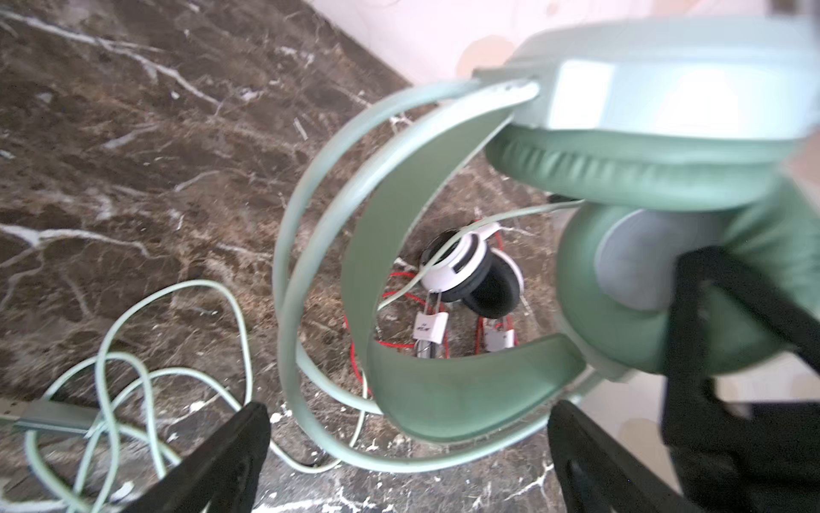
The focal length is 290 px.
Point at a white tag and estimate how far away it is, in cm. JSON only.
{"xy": [428, 328], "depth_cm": 34.0}
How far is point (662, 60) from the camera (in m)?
0.068
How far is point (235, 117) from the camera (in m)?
0.304
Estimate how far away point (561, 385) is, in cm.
15.1
